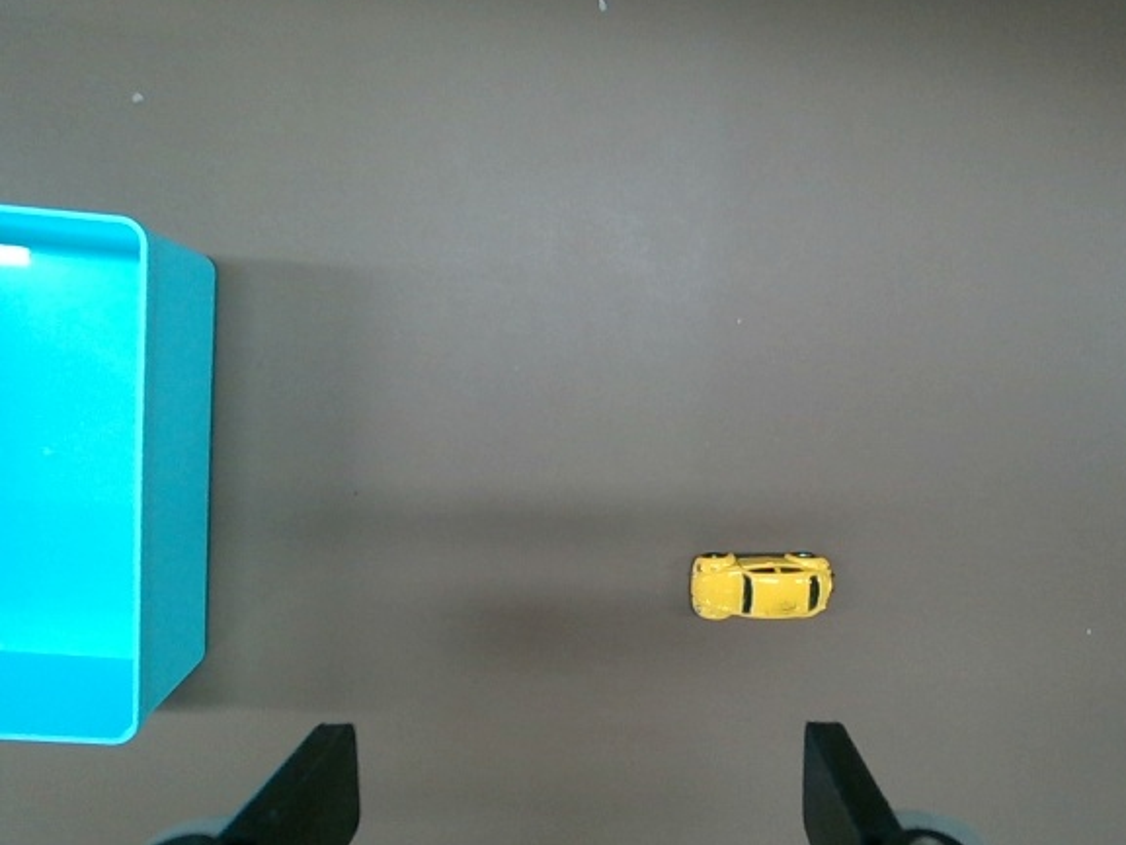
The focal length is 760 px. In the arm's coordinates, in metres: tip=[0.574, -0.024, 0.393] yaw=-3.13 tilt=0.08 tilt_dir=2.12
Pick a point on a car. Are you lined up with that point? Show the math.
Car: pixel (762, 586)
Going straight down, the gripper lands at: (595, 451)
Offset right in the image ≈ 0.116 m
Offset up in the image ≈ -0.095 m
Image right, in the arm's axes = (cos(yaw), sin(yaw)) = (cos(-3.13), sin(-3.13)) = (-1.000, -0.012)
Image up, in the arm's axes = (-sin(yaw), cos(yaw)) = (0.012, -1.000)
Move = offset right · image right + offset up · image up = 0.116 · (-1.000, -0.012) + (-0.095) · (0.012, -1.000) = (-0.117, 0.094) m
New position = tip + move = (0.574, -0.024) + (-0.117, 0.094) = (0.457, 0.070) m
Length of the move = √((-0.117)² + 0.094²) = 0.150 m
Lined up (within 0.02 m)? 0.150 ≥ 0.02, so no
